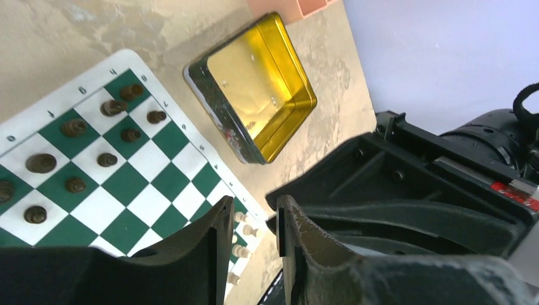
Going 20cm along the direction the fingers point: short of the board at <146, 190> still? Answer in JSON. Answer: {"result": false}
Is the board at <146, 190> on the gripper's right or left side? Answer in JSON. Answer: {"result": "left"}
